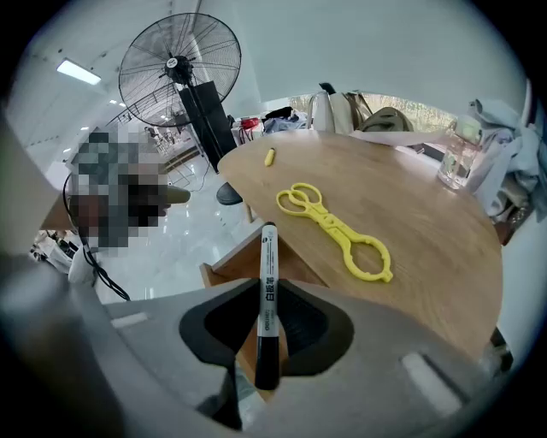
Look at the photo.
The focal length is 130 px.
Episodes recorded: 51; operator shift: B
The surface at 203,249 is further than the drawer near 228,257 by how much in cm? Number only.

52.8

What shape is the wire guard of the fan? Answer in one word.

Round

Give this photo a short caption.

Gripper at work by a wooden table

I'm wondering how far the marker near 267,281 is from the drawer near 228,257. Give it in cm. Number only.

17.9

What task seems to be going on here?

The gripper seems to be moving a marker into or out of an open drawer.

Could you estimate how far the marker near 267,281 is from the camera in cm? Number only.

10.5

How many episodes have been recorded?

51 episodes

